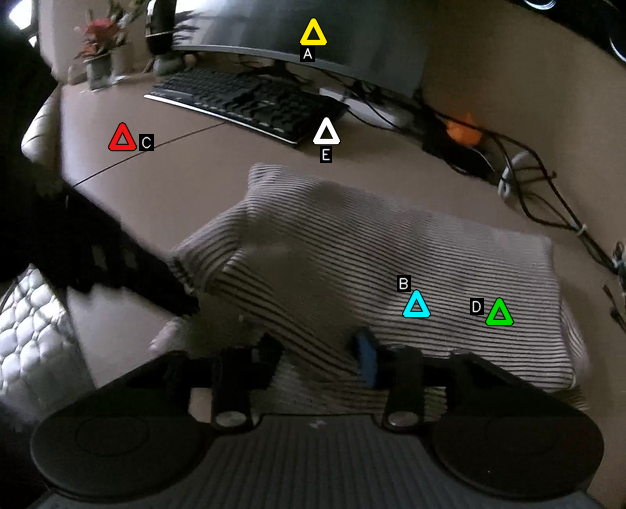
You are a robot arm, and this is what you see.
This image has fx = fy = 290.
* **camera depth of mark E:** 16.1 inches
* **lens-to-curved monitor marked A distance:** 14.0 inches
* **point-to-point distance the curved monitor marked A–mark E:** 7.1 inches
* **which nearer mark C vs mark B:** mark B
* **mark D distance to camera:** 7.2 inches
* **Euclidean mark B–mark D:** 2.7 inches
